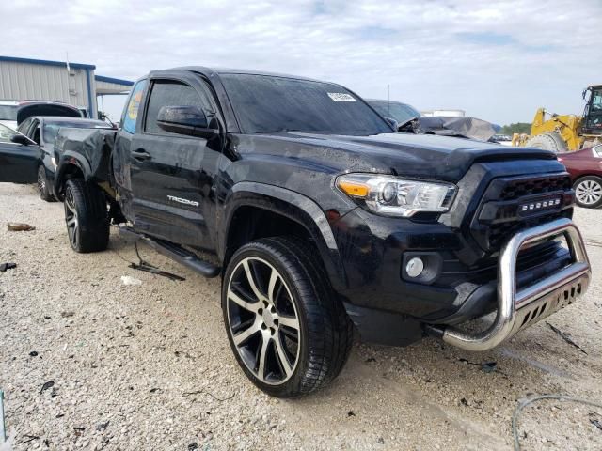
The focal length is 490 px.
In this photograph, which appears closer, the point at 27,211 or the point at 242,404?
the point at 242,404

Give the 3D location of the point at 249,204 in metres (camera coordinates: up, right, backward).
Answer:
(0.12, -0.28, -2.69)

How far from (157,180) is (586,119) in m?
15.3

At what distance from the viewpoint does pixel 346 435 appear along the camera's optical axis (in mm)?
2367

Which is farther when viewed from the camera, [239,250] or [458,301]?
[239,250]

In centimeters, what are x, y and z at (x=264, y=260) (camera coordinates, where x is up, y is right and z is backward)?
(-19, -19, -255)

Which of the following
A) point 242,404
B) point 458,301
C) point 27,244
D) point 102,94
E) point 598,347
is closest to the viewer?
point 458,301

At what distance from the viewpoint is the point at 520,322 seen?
2195mm

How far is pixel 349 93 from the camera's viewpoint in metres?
4.22

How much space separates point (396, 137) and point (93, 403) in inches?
90.1

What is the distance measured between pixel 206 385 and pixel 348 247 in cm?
125

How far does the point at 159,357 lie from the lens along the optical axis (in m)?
3.07

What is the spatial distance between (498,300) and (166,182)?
2390 millimetres

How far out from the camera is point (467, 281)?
2178 millimetres

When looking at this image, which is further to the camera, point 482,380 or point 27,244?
point 27,244

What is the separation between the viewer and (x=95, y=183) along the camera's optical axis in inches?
197

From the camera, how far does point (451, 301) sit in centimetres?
213

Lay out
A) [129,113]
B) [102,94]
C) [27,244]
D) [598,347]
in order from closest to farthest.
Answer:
1. [598,347]
2. [129,113]
3. [27,244]
4. [102,94]

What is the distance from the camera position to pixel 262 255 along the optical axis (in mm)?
2559

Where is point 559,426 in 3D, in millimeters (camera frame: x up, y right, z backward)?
(-1007, 1295, -2439)

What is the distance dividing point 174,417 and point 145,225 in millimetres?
1865

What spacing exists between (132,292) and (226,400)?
6.36ft

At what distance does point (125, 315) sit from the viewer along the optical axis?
12.2ft
